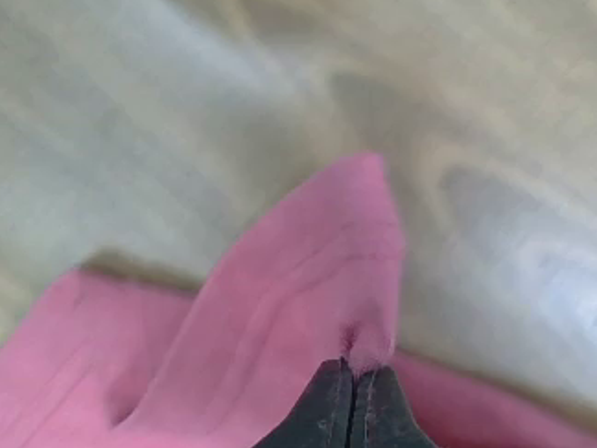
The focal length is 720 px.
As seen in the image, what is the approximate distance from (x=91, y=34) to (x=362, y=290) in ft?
0.28

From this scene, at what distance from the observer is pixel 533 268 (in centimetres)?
18.1

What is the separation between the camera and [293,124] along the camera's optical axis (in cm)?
17.9

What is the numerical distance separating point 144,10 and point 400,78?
6.1cm

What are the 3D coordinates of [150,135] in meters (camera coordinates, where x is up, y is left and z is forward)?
(0.021, 0.035, 0.181)

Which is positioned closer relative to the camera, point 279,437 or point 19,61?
point 279,437

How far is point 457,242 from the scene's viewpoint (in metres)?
0.18

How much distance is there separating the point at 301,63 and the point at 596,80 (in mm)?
72

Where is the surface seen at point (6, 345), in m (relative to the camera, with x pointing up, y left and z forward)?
(-0.031, 0.073, 0.189)

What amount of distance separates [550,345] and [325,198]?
0.234ft

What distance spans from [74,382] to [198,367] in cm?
3.2

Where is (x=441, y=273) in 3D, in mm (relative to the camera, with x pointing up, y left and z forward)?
(-13, -37, 182)

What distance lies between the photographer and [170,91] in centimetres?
18.0

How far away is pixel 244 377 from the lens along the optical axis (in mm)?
182

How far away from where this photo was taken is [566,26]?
17.2cm

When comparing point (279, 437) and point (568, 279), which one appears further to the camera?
point (568, 279)

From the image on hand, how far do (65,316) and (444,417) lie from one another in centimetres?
10.1

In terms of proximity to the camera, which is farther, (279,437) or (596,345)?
(596,345)

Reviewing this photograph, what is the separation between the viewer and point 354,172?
0.18 meters

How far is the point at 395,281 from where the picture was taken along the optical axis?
7.10 inches

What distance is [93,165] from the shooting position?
0.601 feet
